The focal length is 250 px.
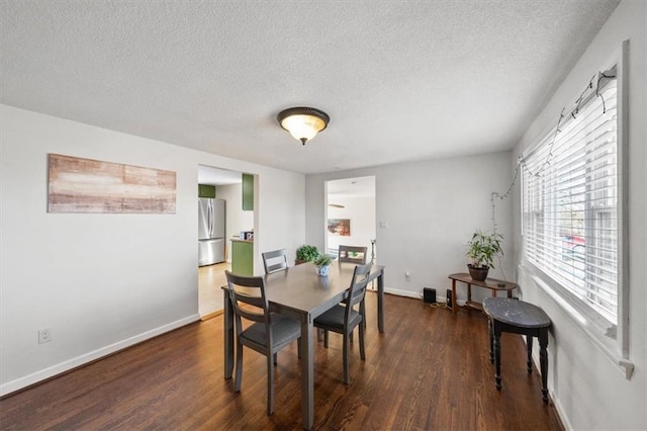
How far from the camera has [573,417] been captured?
151cm

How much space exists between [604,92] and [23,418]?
404cm

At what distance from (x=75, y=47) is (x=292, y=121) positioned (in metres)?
1.31

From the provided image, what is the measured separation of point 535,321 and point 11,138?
4381 millimetres

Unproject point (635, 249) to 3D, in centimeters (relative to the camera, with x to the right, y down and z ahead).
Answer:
(123, 13, 98)

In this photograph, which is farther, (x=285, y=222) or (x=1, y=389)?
(x=285, y=222)

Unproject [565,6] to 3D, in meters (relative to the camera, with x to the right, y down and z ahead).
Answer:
(1.05, -0.90, 1.07)

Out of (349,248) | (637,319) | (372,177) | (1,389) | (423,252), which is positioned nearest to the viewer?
(637,319)

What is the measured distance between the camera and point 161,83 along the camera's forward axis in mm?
1669

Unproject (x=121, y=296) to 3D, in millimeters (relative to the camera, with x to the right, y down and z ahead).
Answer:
(-2166, 874, 2652)

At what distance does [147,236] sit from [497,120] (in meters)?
3.91

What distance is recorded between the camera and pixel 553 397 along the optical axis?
1.83m

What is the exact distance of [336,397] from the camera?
75.2 inches

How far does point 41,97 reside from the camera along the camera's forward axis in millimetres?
1868

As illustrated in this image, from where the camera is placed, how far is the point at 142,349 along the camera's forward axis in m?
2.63

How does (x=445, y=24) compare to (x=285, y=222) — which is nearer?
(x=445, y=24)

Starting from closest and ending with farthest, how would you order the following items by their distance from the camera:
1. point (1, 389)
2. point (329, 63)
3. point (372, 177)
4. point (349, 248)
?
point (329, 63)
point (1, 389)
point (349, 248)
point (372, 177)

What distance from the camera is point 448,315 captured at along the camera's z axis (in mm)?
3430

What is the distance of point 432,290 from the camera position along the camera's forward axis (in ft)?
12.7

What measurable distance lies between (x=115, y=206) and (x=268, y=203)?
226 cm

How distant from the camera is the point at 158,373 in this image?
2.21m

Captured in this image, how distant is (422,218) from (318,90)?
9.92 ft
